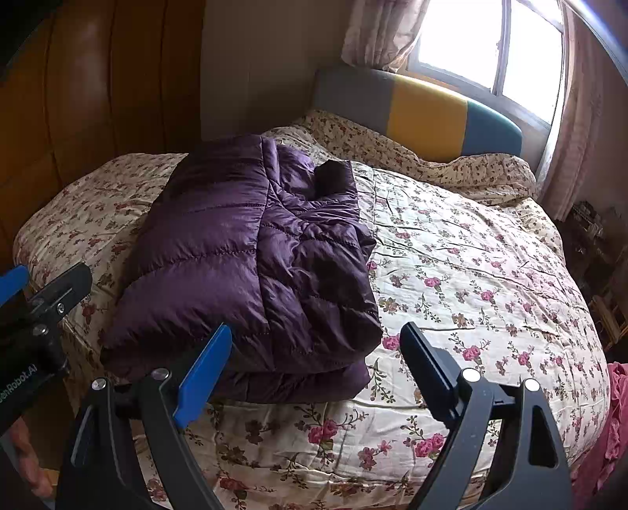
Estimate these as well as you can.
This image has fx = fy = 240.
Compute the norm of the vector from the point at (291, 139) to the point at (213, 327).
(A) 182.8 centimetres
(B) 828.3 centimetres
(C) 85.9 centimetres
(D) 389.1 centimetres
C

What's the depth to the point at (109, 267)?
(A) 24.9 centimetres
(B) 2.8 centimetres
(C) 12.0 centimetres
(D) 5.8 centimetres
A

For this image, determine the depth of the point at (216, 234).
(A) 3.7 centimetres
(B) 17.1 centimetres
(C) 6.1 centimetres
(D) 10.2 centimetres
B

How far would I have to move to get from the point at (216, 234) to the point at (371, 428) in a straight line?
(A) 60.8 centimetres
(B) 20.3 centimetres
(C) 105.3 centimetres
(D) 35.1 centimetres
B

